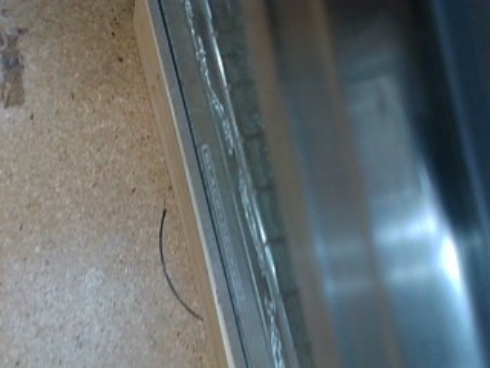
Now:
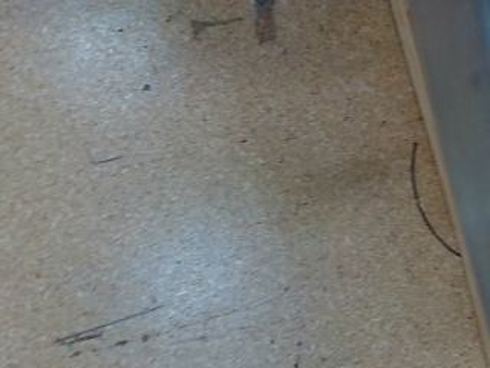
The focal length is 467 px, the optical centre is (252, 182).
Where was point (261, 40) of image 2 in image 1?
[6, 104]
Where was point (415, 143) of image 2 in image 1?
[164, 211]
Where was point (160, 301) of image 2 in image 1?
out of view
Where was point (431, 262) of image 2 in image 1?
[173, 328]
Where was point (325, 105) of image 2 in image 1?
[73, 171]
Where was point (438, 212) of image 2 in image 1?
[184, 277]
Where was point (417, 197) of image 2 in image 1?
[164, 263]
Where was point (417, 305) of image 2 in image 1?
out of view
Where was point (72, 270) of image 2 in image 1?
out of view
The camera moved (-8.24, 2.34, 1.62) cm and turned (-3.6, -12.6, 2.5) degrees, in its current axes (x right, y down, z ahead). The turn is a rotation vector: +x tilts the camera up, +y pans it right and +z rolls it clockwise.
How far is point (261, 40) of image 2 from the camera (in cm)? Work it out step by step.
In image 1: (6, 104)
Lens distortion: small
Corrected for the turn = (6, 104) rotated by (3.6, 12.6, -2.5) degrees = (120, 89)
Disparity in x = 120 − 261 = -141 px
Pixels from centre = 120 − 252 = -132 px
Depth = (focal length × move right − pixels from centre × move ahead) ÷ disparity = (467 × (-8.24) − (-132) × 1.62) ÷ (-141) = (-3848.08 − (-213.84)) ÷ (-141) = -3634.24 ÷ (-141) = 25.8 cm
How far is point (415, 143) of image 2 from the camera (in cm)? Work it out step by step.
In image 1: (164, 211)
Lens distortion: small
Corrected for the turn = (164, 211) rotated by (3.6, 12.6, -2.5) degrees = (268, 183)
Disparity in x = 268 − 415 = -147 px
Pixels from centre = 268 − 252 = 16 px
Depth = (focal length × move right − pixels from centre × move ahead) ÷ disparity = (467 × (-8.24) − 16 × 1.62) ÷ (-147) = (-3848.08 − 25.92) ÷ (-147) = -3874 ÷ (-147) = 26.4 cm
